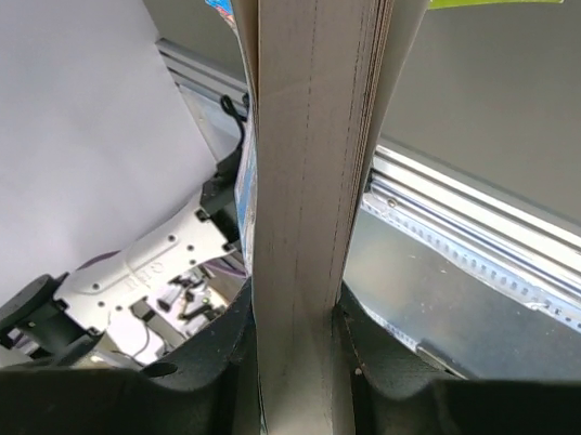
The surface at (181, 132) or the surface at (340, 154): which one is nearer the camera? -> the surface at (340, 154)
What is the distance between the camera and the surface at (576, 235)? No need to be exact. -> 31 cm
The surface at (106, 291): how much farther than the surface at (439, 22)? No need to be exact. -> 20 cm
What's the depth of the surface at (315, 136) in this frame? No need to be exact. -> 9 cm
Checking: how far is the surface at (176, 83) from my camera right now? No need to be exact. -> 71 cm
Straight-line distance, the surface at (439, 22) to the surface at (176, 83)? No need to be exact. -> 53 cm
